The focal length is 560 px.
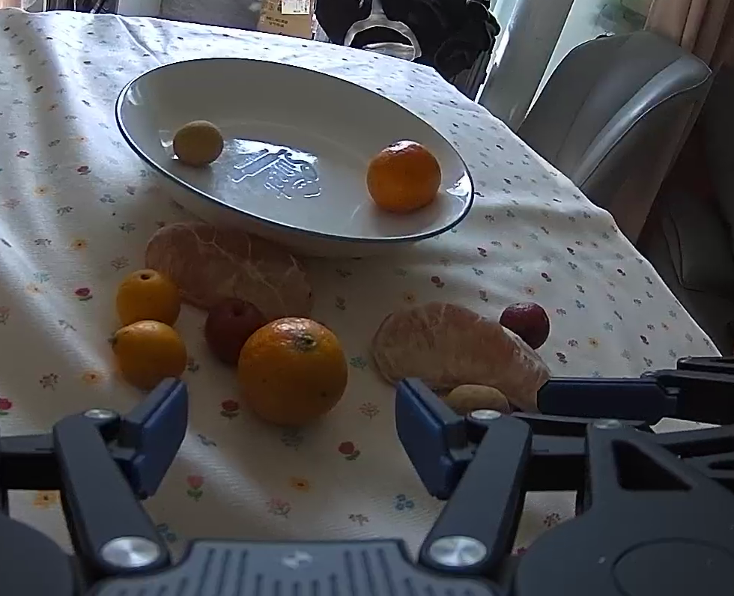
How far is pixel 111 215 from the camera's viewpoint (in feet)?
0.821

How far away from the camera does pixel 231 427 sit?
194mm

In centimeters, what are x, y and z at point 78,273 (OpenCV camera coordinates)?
(-12.6, -0.9, 22.1)

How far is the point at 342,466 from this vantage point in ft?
0.650

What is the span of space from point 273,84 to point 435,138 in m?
0.120

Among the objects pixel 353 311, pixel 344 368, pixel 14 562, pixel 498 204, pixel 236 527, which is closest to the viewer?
pixel 14 562

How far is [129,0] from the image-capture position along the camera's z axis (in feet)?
6.530

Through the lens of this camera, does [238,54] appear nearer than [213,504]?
No

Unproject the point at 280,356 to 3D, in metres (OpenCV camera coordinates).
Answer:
(-0.029, 0.020, 0.188)

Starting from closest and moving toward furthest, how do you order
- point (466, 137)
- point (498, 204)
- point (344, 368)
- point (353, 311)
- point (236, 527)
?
point (236, 527) < point (344, 368) < point (353, 311) < point (498, 204) < point (466, 137)

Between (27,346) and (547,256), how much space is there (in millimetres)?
318

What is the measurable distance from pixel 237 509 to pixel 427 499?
0.073 metres

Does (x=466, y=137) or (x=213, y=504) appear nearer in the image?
(x=213, y=504)

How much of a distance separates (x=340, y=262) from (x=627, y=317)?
0.203 m

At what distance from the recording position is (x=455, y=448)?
10.4 centimetres

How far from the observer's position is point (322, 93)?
379 millimetres

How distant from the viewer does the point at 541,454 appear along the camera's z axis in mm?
95

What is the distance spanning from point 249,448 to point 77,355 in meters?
0.070

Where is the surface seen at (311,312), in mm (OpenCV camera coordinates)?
(-25, 7, 253)

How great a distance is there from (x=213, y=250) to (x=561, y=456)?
7.06 inches

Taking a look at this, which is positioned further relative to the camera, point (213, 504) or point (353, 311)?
point (353, 311)

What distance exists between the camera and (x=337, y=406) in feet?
0.719

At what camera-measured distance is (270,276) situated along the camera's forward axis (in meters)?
0.235
